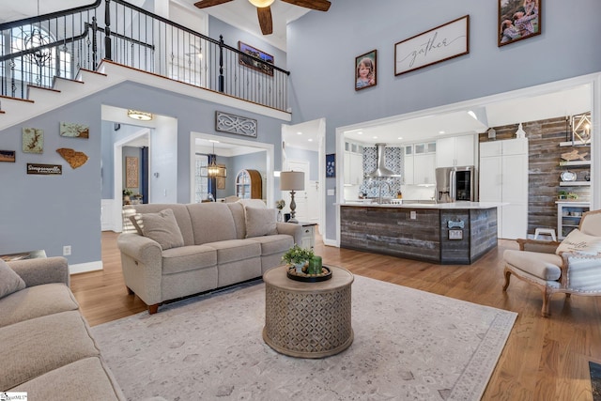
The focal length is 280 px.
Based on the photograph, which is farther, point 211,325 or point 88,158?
point 88,158

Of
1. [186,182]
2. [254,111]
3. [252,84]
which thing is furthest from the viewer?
[252,84]

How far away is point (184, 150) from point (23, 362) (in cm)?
427

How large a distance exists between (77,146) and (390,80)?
491 centimetres

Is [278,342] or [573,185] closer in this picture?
[278,342]

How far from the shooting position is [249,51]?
7199mm

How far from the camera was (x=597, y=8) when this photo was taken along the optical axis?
316 centimetres

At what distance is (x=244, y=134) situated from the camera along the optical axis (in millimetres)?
5570

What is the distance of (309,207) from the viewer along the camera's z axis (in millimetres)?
9609

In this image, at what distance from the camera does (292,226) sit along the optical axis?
369 centimetres

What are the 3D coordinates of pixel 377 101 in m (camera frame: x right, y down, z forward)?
(1.40, -1.81, 5.13)

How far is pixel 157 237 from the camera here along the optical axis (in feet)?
9.16

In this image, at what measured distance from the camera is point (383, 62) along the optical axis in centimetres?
504

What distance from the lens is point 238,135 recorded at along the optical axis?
550 centimetres

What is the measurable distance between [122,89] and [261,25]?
2279 millimetres

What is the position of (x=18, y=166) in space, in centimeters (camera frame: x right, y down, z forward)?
(-333, -40, 330)

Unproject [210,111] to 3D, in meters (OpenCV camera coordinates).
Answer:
(-1.64, -1.64, 5.13)

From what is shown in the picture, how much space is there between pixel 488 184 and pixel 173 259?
691 centimetres

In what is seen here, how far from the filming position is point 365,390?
152 centimetres

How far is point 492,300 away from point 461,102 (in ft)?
9.37

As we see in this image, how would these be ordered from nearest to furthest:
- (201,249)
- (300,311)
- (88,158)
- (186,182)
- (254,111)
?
(300,311)
(201,249)
(88,158)
(186,182)
(254,111)

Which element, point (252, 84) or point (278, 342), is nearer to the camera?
point (278, 342)

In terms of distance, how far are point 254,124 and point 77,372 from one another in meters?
5.30
